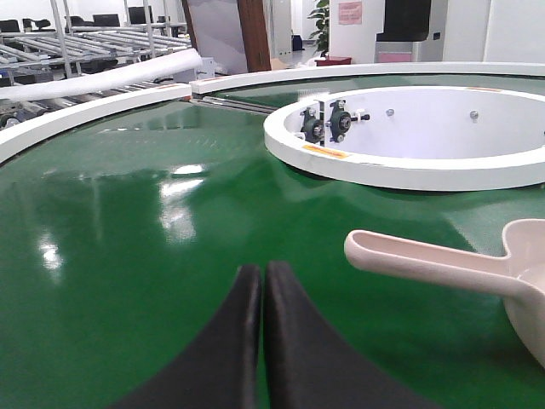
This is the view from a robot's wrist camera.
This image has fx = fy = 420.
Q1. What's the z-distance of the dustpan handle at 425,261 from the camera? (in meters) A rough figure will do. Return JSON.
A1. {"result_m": 0.28}

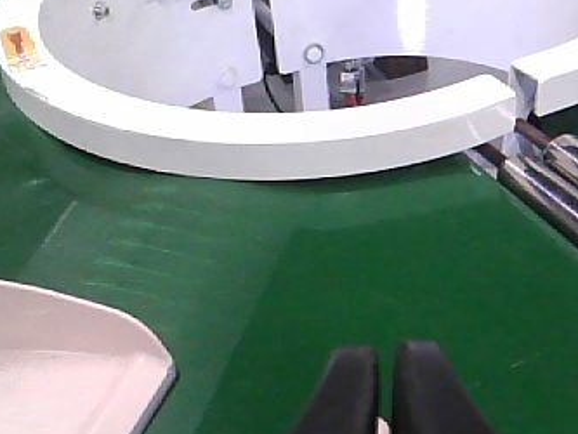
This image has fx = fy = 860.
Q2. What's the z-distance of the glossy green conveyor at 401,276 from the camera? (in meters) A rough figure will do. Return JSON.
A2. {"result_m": 0.52}

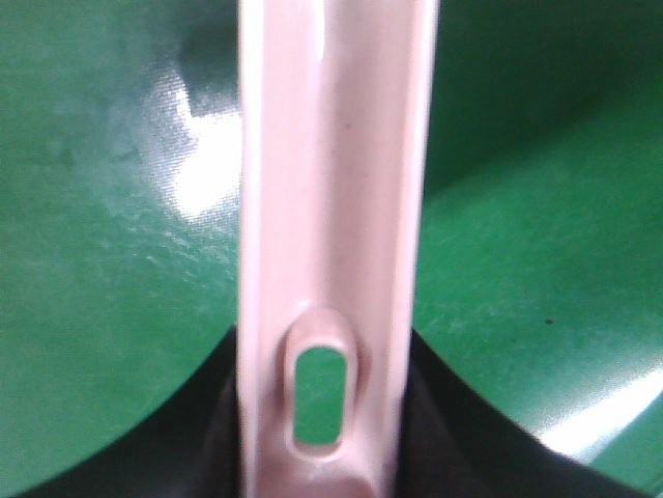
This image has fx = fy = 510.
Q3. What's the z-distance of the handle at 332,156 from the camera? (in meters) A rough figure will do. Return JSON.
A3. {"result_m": 0.11}

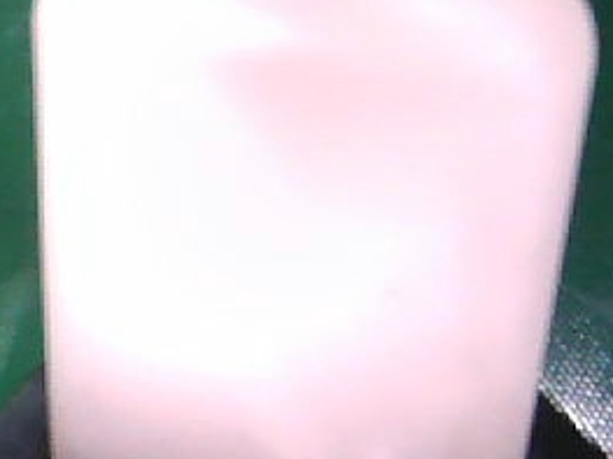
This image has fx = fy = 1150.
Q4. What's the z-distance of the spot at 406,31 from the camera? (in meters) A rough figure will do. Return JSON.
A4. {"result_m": 0.08}

